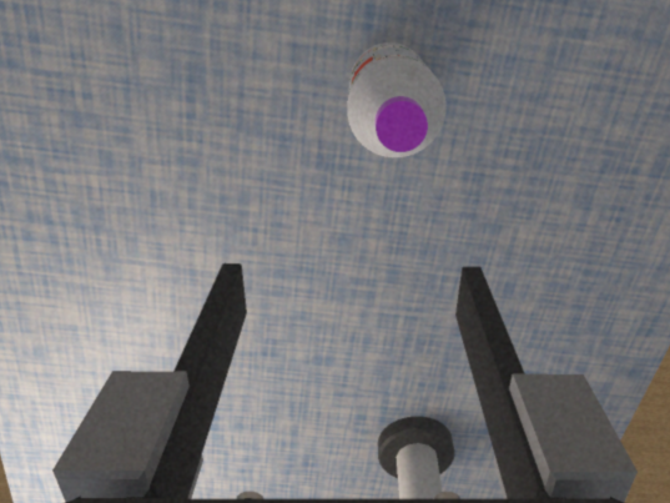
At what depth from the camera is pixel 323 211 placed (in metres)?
0.45

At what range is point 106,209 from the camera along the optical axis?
45.9 centimetres

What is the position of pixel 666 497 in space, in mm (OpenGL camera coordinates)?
(1408, -1040, -2051)

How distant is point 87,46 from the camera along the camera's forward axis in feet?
1.27

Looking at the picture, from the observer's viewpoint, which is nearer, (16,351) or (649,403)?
(16,351)

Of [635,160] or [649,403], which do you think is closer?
[635,160]

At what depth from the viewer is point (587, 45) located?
367 millimetres

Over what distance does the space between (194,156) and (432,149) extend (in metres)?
0.21

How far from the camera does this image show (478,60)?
37.7 centimetres

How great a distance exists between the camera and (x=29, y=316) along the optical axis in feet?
1.72

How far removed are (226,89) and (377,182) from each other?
0.493 feet

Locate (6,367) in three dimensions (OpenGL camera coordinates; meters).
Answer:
(-0.353, -0.124, -0.560)

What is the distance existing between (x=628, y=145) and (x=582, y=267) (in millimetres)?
126

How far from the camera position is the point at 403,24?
36.7 centimetres

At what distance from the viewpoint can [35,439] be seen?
2.017 ft

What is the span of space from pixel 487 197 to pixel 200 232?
26.9 centimetres
